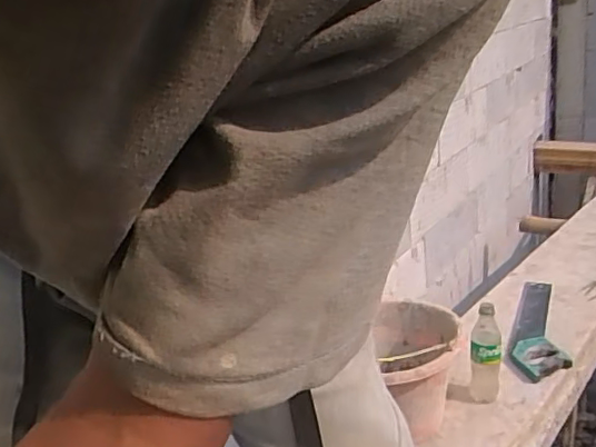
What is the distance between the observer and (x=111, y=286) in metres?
0.243

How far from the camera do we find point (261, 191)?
8.48 inches

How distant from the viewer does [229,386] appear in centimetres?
24.8

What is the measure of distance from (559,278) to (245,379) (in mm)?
1673

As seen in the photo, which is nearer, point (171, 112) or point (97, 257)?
point (171, 112)

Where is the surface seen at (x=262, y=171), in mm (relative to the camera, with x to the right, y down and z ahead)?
(-12, -17, 211)

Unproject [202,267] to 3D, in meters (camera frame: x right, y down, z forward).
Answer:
(-0.034, 0.016, 0.223)

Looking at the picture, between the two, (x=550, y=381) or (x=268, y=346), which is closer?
(x=268, y=346)

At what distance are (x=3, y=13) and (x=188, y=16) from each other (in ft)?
0.163

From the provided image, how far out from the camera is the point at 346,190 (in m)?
0.237

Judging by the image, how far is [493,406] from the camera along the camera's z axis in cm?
124.0

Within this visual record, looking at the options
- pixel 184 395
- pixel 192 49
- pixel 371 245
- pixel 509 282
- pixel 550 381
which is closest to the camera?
pixel 192 49

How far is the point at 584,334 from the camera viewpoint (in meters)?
1.502

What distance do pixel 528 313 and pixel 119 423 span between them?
1.507m

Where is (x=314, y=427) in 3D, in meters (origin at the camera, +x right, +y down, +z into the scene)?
(0.013, 0.165, 0.502)

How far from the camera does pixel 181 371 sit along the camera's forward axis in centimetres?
23.8

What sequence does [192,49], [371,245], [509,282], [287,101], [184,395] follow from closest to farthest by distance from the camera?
1. [192,49]
2. [287,101]
3. [184,395]
4. [371,245]
5. [509,282]

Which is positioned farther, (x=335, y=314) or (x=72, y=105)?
(x=335, y=314)

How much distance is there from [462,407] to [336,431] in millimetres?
839

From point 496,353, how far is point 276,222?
1.115 m

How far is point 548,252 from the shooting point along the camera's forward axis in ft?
6.304

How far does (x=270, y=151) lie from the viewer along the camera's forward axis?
20.9 centimetres

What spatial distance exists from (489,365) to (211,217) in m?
1.179
